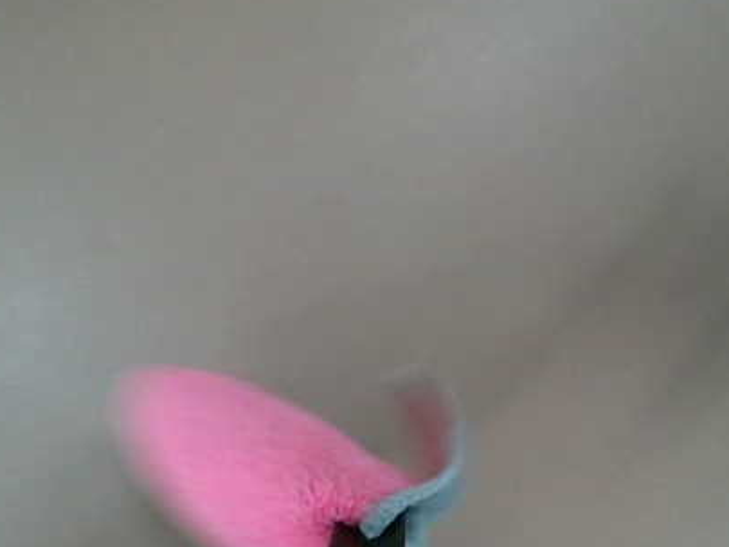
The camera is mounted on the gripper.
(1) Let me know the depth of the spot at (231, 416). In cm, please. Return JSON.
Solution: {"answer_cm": 19.2}
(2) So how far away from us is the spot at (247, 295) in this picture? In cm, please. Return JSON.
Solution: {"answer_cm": 43.9}
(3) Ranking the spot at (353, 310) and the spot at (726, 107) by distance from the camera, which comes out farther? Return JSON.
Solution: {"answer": "spot at (726, 107)"}
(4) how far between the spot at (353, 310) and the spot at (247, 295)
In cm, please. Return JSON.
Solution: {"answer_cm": 7.0}
